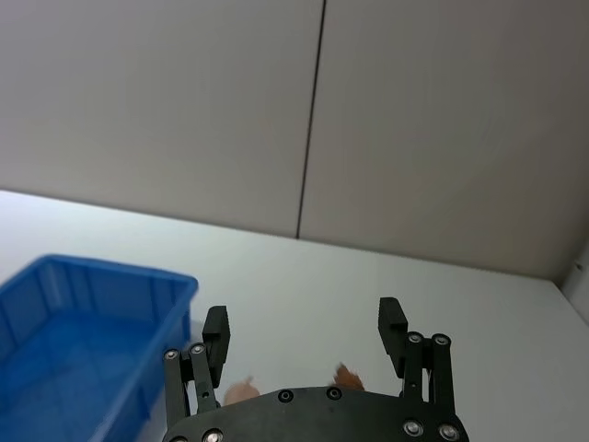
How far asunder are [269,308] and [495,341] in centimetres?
28.7

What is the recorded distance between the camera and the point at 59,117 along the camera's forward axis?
60.7cm

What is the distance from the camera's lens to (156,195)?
2.110 feet

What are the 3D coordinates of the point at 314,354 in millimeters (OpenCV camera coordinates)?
(24, 149, 404)

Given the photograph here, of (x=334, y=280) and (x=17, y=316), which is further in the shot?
(x=334, y=280)

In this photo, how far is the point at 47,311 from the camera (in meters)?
0.399

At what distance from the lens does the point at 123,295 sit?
1.311 feet

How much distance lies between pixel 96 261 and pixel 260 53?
1.139 ft

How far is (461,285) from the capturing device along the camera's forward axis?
21.57 inches

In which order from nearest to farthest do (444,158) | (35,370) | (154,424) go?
(154,424) < (35,370) < (444,158)

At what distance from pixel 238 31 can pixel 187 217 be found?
320mm

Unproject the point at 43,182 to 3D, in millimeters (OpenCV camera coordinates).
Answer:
(-465, -72, 670)

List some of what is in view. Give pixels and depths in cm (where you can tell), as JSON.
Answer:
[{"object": "pink doll", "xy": [244, 388], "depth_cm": 30.1}, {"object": "brown doll", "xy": [347, 374]}]

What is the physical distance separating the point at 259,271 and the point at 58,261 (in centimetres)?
25.1

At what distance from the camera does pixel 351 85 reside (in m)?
0.506

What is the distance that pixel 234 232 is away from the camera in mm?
618

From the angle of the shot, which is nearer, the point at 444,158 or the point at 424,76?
the point at 424,76

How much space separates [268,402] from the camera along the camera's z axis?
0.359ft
